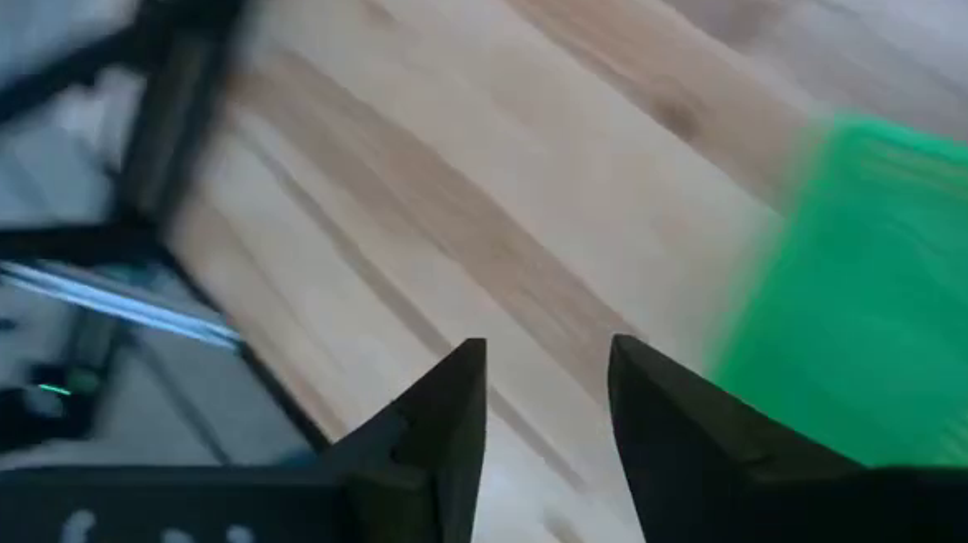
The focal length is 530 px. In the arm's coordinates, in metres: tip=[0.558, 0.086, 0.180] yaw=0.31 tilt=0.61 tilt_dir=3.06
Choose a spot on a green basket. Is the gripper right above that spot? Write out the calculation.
Green basket: at (871, 355)
Spot straight below the gripper: (716, 265)
Error right in the picture ~ 0.064 m
Error up in the picture ~ -0.035 m
Picture right, in the arm's axes = (cos(yaw), sin(yaw)) = (cos(0.31), sin(0.31)) = (0.952, 0.305)
Picture up, in the arm's axes = (-sin(yaw), cos(yaw)) = (-0.305, 0.952)
Move = error right * picture right + error up * picture up = 0.064 * (0.952, 0.305) + (-0.035) * (-0.305, 0.952) = (0.072, -0.014) m
Goal = tip + move = (0.558, 0.086) + (0.072, -0.014) = (0.630, 0.072) m
Distance to move = sqrt(0.072**2 + (-0.014)**2) = 0.073 m
Lined up (within 0.02 m)? 0.073 >= 0.02, so no
